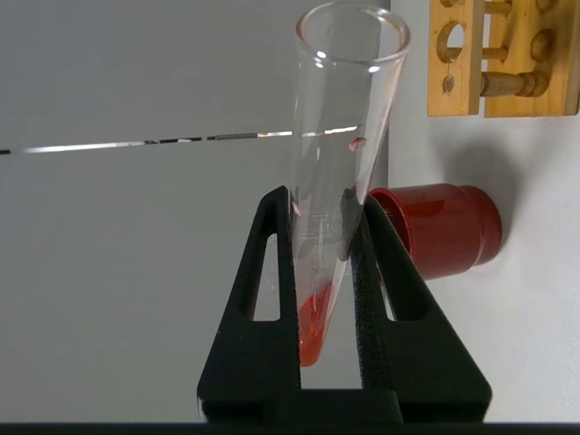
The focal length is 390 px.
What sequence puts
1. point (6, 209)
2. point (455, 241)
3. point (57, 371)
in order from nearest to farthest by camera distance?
point (455, 241) → point (6, 209) → point (57, 371)

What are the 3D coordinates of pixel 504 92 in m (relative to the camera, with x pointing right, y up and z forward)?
(0.132, 0.077, 0.240)

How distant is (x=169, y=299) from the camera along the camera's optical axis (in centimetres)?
42.5

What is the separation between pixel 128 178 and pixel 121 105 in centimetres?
7.0

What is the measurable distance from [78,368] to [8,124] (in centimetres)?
25.5

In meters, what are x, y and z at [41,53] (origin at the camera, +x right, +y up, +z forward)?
(-0.217, 0.143, 0.333)

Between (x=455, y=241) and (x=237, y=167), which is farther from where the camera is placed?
(x=237, y=167)

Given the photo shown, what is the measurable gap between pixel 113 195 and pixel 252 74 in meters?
0.185

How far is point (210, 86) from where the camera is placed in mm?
386

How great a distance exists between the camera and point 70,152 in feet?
1.184

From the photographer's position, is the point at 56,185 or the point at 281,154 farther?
the point at 281,154

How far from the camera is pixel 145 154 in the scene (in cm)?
38.2

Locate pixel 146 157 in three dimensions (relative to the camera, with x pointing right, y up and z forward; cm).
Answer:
(-14.2, 6.0, 38.3)

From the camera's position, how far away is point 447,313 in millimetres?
393

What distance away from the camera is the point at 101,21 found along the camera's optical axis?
34.2 cm

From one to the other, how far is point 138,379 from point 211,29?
0.380 meters

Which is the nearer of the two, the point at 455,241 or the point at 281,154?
the point at 455,241

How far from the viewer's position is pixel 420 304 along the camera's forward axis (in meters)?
0.085

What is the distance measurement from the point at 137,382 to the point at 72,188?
227 mm

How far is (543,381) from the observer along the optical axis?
29.5 centimetres

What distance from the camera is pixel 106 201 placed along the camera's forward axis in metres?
0.381

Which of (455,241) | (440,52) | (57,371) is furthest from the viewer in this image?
(57,371)

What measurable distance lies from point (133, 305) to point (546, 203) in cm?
38.9
